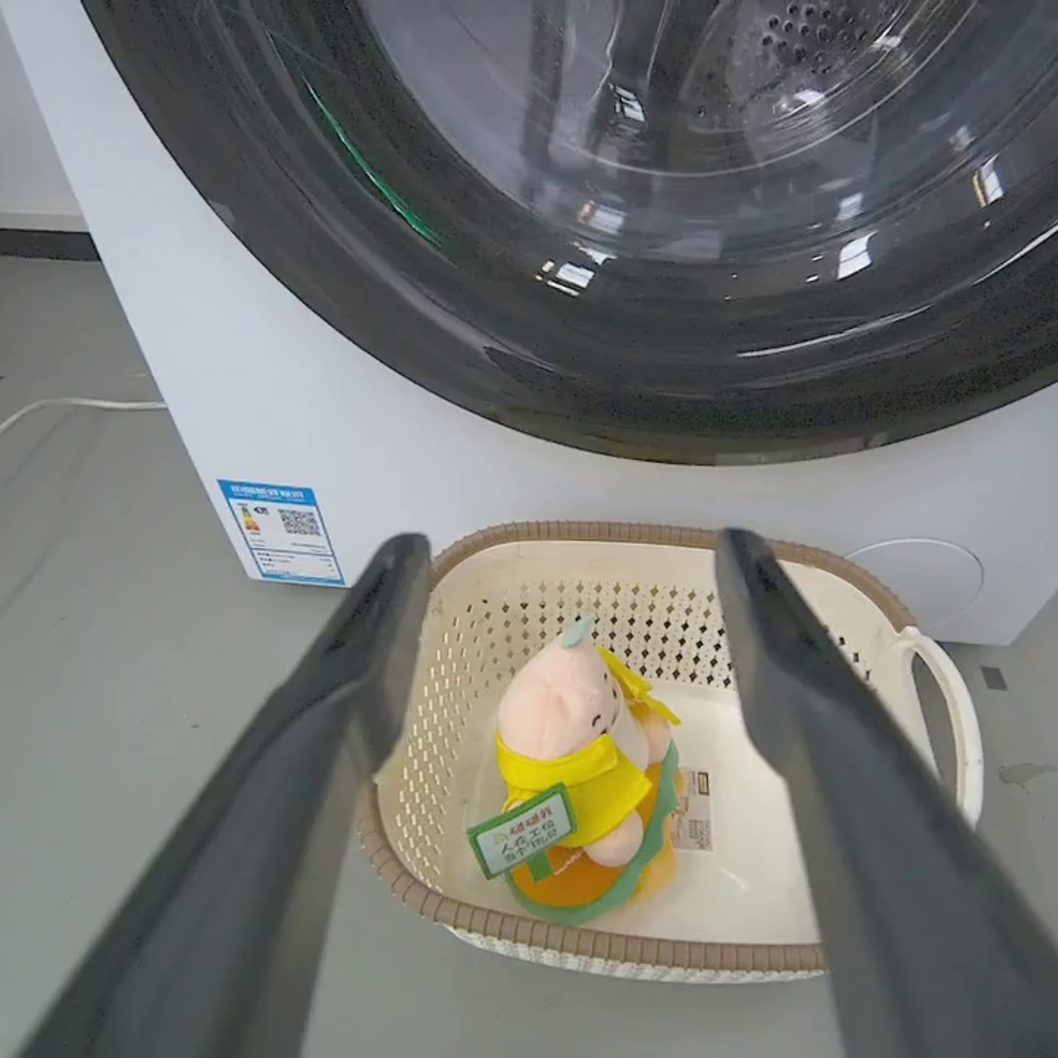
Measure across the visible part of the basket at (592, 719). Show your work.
Actual span ≈ 24.5 cm
Edge pixels: (592, 523), (592, 972)
Apparent span = 972 - 523 = 449 px
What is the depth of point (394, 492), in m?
0.484
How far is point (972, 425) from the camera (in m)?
0.400
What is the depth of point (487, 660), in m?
0.491
